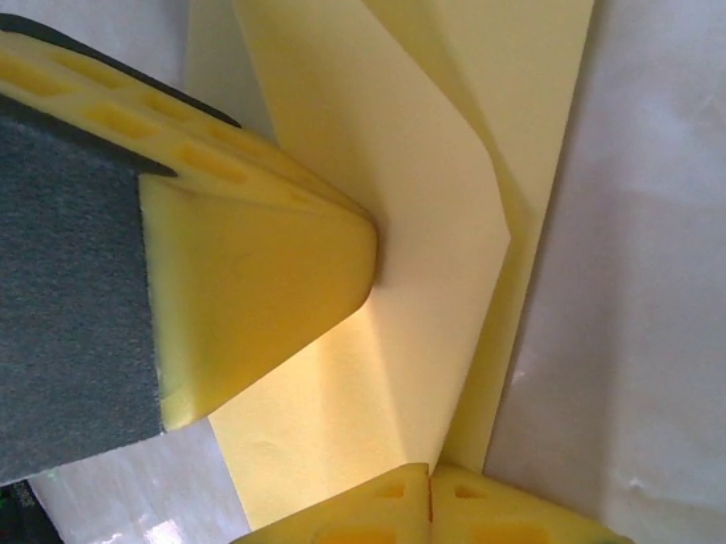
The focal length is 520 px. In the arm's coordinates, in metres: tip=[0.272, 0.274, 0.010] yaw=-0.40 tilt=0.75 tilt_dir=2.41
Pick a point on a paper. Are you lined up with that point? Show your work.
Paper: pixel (438, 170)
Going straight down, the gripper lands at: (433, 488)
Gap right in the image: about 0.001 m
Gap up in the image: about 0.056 m
Image right, in the arm's axes = (cos(yaw), sin(yaw)) = (cos(-0.40), sin(-0.40)) = (0.921, -0.389)
Image up, in the arm's axes = (-sin(yaw), cos(yaw)) = (0.389, 0.921)
Move = gap right * image right + gap up * image up = 0.001 * (0.921, -0.389) + 0.056 * (0.389, 0.921) = (0.023, 0.051) m
Target = tip + move = (0.272, 0.274) + (0.023, 0.051) = (0.295, 0.325) m
Length of the move = sqrt(0.023^2 + 0.051^2) = 0.056 m
Lined up (within 0.02 m)? 0.056 >= 0.02, so no
